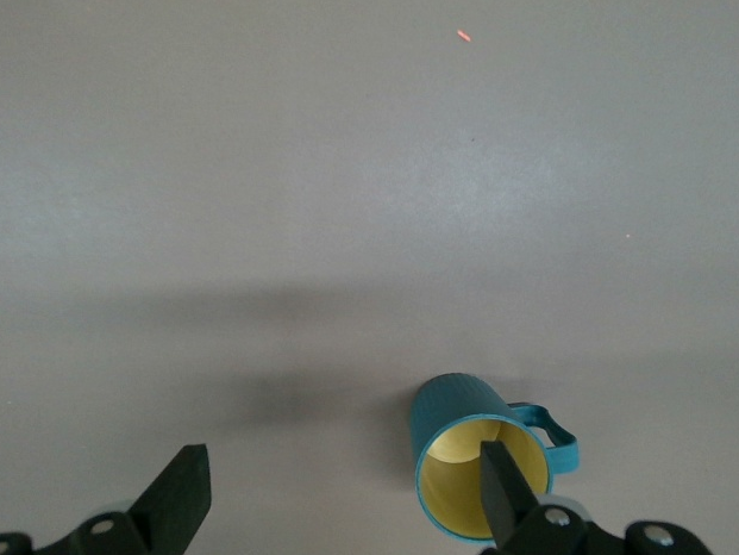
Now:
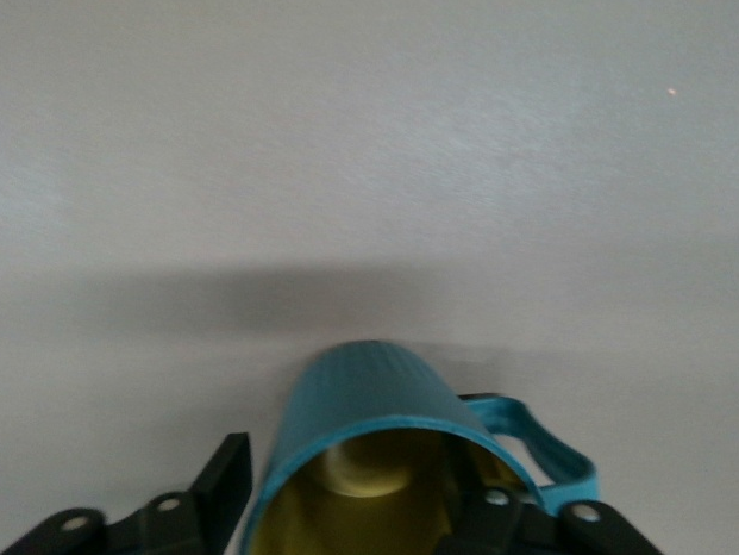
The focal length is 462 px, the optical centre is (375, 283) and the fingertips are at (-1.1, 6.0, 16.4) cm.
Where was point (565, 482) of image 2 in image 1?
[560, 446]
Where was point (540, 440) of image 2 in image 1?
[553, 428]
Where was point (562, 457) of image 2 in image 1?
[561, 435]
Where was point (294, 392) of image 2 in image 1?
[417, 404]
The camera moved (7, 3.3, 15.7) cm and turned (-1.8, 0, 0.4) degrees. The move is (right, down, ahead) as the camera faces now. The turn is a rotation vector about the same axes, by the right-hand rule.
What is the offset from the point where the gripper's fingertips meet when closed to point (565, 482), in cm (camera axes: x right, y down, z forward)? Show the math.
Match in image 1: (560, 446)
Lens distortion: small
With the camera's turn undone = (560, 446) rotated by (1.8, 0, -0.4) degrees = (559, 429)
Disparity in y = 429 - 482 = -53 px
Pixels from centre = 429 - 283 = 146 px
Depth = (focal length * move down - pixels from centre * move ahead) / disparity = (462 * 3.3 - 146 * 15.7) / (-53) = (1524.6 - 2292.2) / (-53) = -767.6 / (-53) = 14.5 cm
Right of the camera = (x - centre x) * depth / focal length = (565 - 375) * 14.5 / 462 = 6.0 cm
Down from the camera = (y - centre y) * depth / focal length = (482 - 283) * 14.5 / 462 = 6.2 cm
From the fingertips = (right, down, depth) - fingertips = (6.0, 6.2, 14.5) - (-1.1, 6.0, 16.4) = (7.1, 0.2, -1.9) cm
If I closed now, would that point be between the fingertips? no
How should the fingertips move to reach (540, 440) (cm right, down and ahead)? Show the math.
Match in image 1: (553, 428)
Lens distortion: small
With the camera's turn undone = (553, 428) rotated by (1.8, 0, -0.4) degrees = (552, 411)
Disparity in y = 411 - 440 = -29 px
Pixels from centre = 411 - 283 = 128 px
Depth = (focal length * move down - pixels from centre * move ahead) / disparity = (462 * 3.3 - 128 * 15.7) / (-29) = (1524.6 - 2009.6) / (-29) = -485 / (-29) = 16.7 cm
Right of the camera = (x - centre x) * depth / focal length = (540 - 375) * 16.7 / 462 = 6.0 cm
Down from the camera = (y - centre y) * depth / focal length = (440 - 283) * 16.7 / 462 = 5.7 cm
From the fingertips = (right, down, depth) - fingertips = (6.0, 5.7, 16.7) - (-1.1, 6.0, 16.4) = (7.1, -0.3, 0.3) cm
If I closed now, would that point be between the fingertips? no
